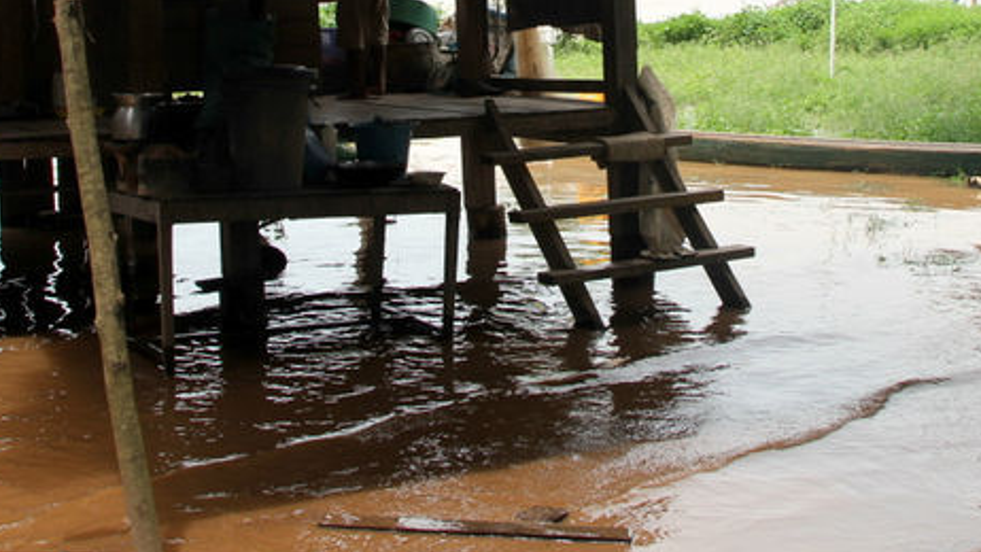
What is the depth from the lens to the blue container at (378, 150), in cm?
769.5
